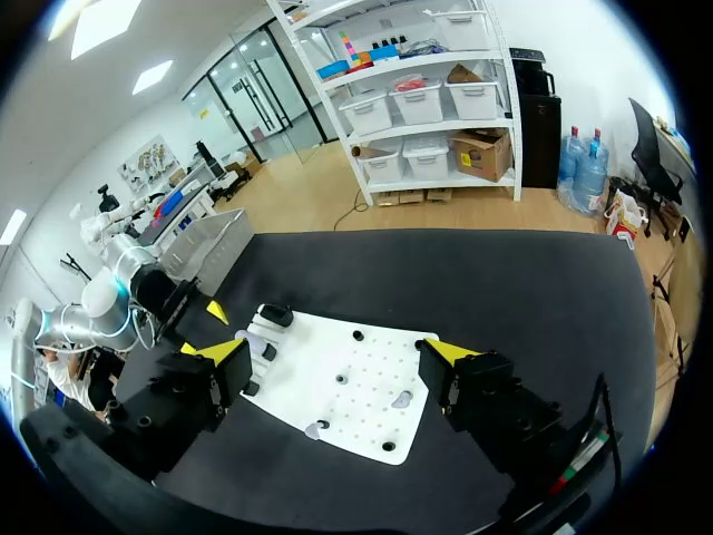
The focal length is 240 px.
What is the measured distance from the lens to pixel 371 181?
1706 mm

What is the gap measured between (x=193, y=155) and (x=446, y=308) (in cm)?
491.8

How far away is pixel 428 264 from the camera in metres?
0.329

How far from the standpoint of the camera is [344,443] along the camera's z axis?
0.201 meters

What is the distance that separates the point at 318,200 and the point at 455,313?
6.901 ft

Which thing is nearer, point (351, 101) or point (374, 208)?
point (351, 101)

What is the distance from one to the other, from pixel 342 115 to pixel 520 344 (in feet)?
5.291

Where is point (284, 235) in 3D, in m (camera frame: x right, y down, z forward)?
(-0.135, -0.056, 0.536)

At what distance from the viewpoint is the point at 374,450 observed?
0.184m

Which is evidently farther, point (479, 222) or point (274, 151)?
point (274, 151)

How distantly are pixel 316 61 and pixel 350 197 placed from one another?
3.975 ft

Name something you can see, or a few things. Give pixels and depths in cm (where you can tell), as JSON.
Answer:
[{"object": "board", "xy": [368, 385], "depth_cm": 24.1}, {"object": "basket", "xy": [213, 239]}]

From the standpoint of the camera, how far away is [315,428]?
199mm

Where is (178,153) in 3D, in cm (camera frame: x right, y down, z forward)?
(-305.4, -199.0, 327.4)

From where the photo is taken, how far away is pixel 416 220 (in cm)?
153.5

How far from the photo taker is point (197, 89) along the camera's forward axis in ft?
9.508

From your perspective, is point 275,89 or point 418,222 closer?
point 418,222

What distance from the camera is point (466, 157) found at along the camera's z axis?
4.179 feet
